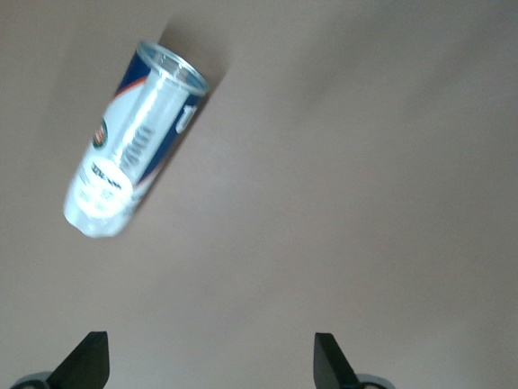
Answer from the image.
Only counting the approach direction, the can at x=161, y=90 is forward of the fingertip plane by 151 millimetres.
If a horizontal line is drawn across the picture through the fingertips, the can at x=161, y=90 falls above it.
